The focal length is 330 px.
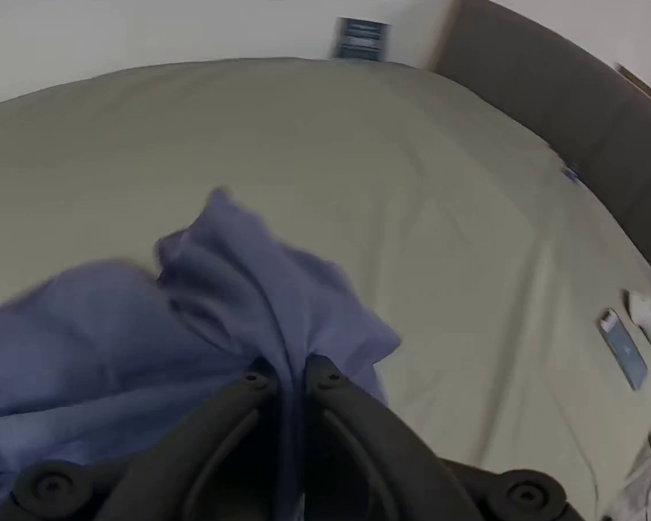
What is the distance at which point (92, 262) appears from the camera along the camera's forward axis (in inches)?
11.29

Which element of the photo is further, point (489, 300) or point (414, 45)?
point (414, 45)

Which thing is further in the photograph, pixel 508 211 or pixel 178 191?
pixel 508 211

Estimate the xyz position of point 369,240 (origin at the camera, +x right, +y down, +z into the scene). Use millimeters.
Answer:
(54, -24, 399)

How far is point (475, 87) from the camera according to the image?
82.1 cm

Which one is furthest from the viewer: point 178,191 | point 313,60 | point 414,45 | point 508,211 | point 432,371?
point 414,45

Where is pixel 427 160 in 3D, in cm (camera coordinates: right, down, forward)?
(18.4, -17.3, 54.4)

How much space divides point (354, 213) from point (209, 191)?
188mm

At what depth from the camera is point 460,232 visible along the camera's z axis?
450 millimetres

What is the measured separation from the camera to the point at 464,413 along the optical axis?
29.5cm

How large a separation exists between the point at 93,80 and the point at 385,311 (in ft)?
2.406

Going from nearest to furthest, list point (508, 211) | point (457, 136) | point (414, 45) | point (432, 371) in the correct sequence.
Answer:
point (432, 371)
point (508, 211)
point (457, 136)
point (414, 45)

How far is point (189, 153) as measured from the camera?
425mm

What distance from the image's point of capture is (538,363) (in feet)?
1.148

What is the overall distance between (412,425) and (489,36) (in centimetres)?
99.1

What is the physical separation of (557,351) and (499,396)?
0.447 feet

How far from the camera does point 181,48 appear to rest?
660mm

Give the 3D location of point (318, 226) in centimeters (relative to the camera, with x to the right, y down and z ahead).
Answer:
(-0.9, -4.1, 39.3)

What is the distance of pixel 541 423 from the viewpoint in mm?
302

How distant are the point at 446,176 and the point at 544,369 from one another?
13.56 inches

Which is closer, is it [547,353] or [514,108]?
[547,353]

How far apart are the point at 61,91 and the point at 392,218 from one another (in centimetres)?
70.9

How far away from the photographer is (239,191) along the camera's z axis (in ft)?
1.308
